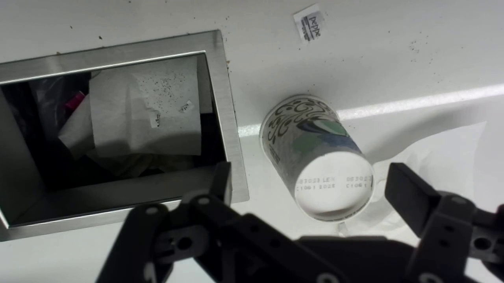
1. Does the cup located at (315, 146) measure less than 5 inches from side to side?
Yes.
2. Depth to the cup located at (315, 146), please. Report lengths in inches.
8.3
